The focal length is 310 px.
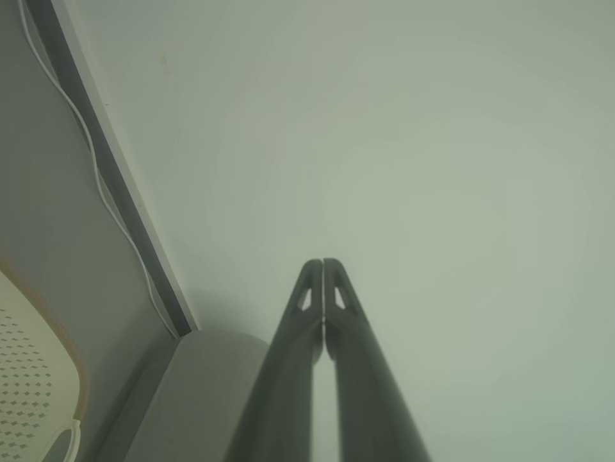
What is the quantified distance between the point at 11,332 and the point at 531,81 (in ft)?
2.795

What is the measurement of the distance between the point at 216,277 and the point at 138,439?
0.378 meters

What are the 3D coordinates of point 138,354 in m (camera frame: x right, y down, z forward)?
(-0.404, 0.298, 0.755)

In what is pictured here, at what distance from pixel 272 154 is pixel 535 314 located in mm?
769

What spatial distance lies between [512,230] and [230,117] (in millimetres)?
635

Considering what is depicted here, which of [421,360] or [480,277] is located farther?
[421,360]

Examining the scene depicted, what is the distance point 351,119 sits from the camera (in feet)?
1.927

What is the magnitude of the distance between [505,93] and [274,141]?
1.408 feet

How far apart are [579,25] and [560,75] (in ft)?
0.247

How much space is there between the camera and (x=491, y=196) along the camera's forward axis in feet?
2.035

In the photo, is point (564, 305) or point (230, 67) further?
point (564, 305)

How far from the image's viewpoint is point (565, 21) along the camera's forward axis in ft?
1.512

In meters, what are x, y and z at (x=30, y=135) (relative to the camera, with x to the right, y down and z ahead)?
(-0.464, -0.160, 0.540)

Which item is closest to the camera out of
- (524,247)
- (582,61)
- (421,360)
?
(582,61)

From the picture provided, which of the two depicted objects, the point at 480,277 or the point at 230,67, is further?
the point at 480,277

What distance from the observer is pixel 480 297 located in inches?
29.53

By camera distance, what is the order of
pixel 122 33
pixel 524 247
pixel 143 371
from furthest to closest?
1. pixel 143 371
2. pixel 524 247
3. pixel 122 33

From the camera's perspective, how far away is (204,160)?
0.663m

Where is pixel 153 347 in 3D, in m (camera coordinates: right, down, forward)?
(-0.396, 0.302, 0.812)

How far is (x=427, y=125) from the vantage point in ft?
1.880

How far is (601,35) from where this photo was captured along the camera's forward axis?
0.460m

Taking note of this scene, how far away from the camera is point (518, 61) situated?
0.499 m

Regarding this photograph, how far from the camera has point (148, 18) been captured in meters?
0.545
